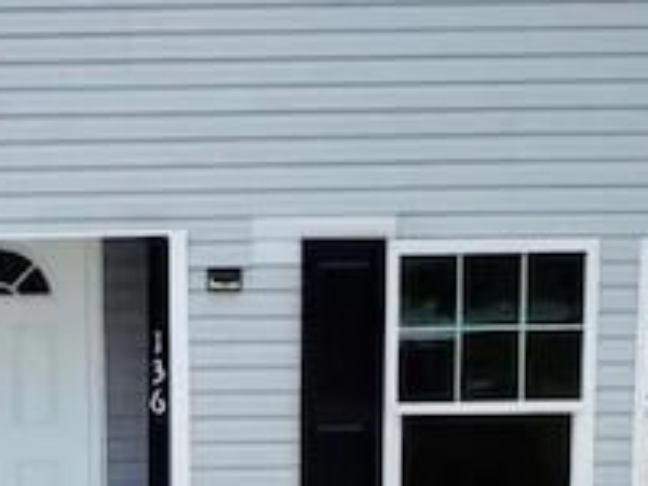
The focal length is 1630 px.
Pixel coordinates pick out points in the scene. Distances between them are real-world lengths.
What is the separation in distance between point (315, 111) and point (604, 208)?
52.3 inches

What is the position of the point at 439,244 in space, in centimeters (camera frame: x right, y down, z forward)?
(50, 0, 716)

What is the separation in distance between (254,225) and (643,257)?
1.70m

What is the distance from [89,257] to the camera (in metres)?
7.90

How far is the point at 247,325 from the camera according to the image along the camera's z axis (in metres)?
7.19

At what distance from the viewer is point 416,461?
24.6 feet

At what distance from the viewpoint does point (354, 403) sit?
23.8ft

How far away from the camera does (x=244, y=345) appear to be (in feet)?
23.6

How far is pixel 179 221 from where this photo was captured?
7021 mm

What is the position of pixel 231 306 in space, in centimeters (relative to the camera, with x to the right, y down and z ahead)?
(-41, 28, 716)

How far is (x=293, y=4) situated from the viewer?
6.84 m

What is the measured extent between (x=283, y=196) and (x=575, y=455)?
1791 mm

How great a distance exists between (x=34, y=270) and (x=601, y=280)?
8.88 ft

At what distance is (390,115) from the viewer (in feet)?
22.9

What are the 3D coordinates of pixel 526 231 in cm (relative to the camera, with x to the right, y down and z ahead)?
(88, -5, 717)

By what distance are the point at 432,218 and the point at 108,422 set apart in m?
2.03

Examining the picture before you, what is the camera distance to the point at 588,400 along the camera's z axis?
24.3 ft

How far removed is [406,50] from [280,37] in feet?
1.77
